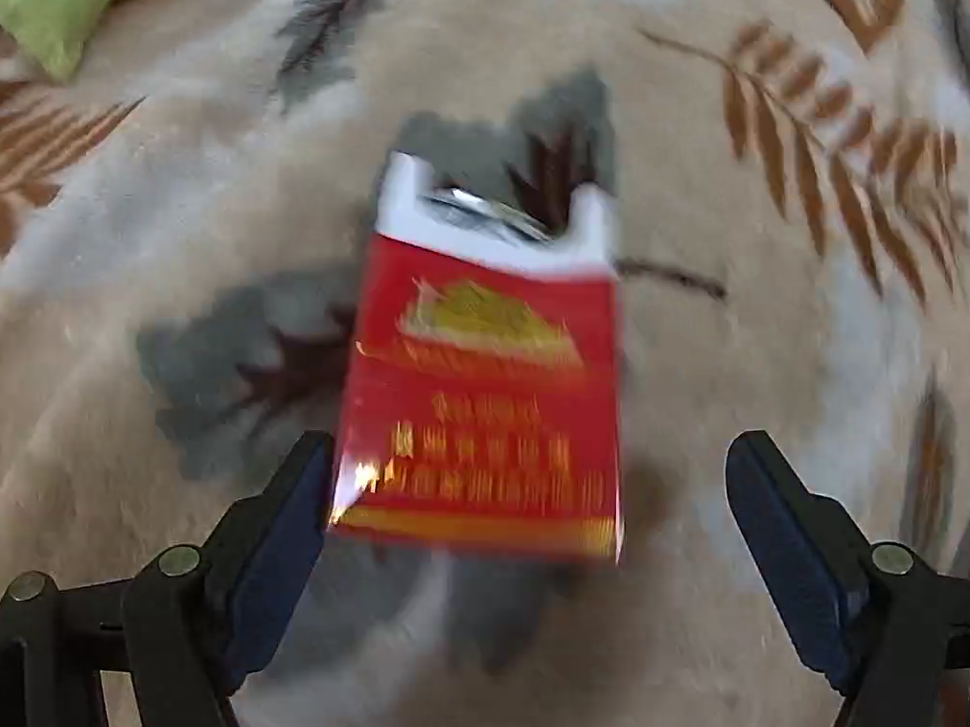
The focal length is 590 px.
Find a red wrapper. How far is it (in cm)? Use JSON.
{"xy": [482, 384], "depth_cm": 11.1}
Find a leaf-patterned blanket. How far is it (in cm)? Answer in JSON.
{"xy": [61, 319], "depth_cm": 11.0}
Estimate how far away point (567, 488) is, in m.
0.105
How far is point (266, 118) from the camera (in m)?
0.154
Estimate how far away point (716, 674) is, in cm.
10.6
